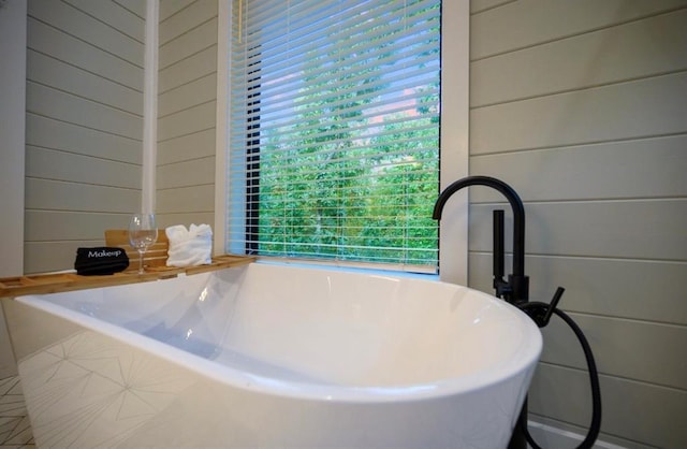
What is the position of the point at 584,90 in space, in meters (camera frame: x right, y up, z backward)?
(0.80, 0.45, -0.95)

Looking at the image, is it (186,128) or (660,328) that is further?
(186,128)

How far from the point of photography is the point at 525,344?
53cm

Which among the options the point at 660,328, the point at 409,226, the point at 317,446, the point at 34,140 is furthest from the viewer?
the point at 34,140

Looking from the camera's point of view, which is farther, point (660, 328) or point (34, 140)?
point (34, 140)

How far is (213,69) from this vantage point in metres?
1.86

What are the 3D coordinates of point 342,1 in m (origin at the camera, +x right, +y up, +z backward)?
(0.00, 1.13, -1.45)

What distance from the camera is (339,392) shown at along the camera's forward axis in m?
0.39

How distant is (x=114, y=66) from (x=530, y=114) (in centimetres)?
257

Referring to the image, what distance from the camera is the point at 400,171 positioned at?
1.34m

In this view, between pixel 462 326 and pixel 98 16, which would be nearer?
pixel 462 326

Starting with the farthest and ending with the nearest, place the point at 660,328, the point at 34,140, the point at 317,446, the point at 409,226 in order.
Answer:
the point at 34,140, the point at 409,226, the point at 660,328, the point at 317,446

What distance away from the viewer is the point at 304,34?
1.58 metres

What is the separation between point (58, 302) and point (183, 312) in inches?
21.5

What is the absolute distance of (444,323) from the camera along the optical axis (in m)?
0.96

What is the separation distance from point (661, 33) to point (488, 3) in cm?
54

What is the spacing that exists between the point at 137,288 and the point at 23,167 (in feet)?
3.30

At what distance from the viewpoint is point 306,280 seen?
137 cm

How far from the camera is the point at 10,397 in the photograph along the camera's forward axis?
4.40 ft

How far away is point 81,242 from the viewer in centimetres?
185

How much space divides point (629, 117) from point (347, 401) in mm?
1177

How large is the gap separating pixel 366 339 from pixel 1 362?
1902 mm

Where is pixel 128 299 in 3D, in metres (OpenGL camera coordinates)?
(-0.99, -0.34, -1.31)
